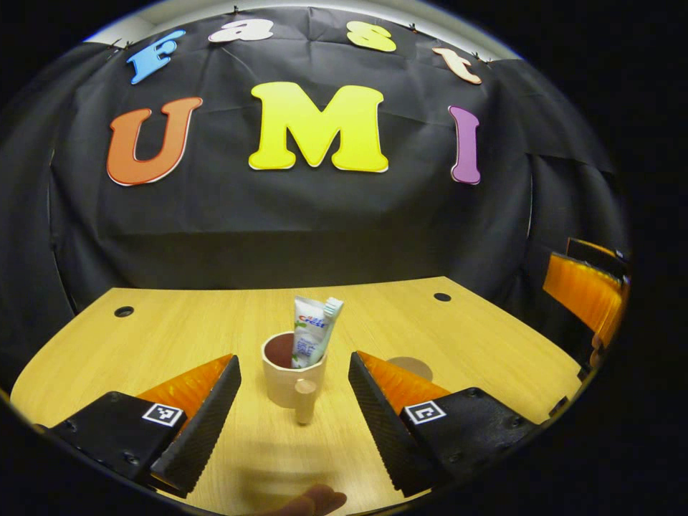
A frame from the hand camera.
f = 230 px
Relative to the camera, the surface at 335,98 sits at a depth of 0.474 meters.
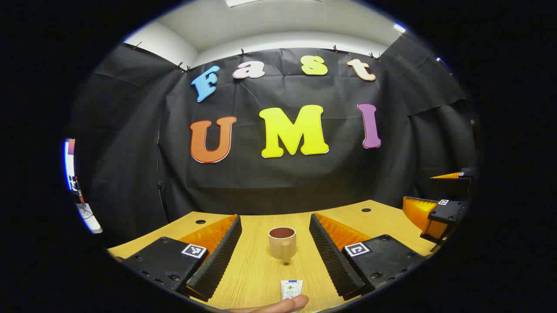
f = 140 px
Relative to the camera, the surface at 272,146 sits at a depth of 0.684 meters.
